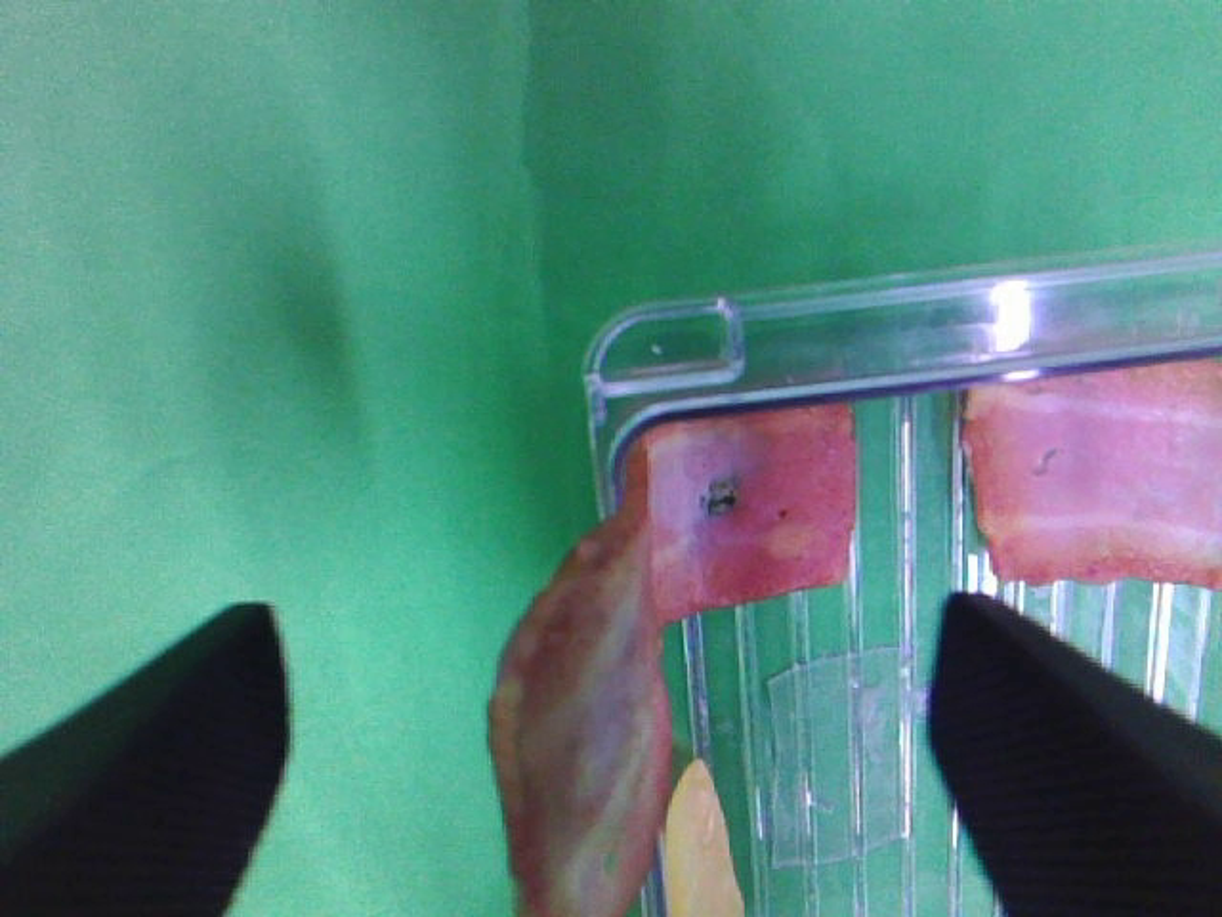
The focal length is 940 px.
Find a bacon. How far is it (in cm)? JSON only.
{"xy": [1096, 467], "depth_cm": 18.2}
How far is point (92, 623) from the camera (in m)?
0.182
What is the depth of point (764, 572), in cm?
18.6
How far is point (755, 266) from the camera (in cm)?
17.5
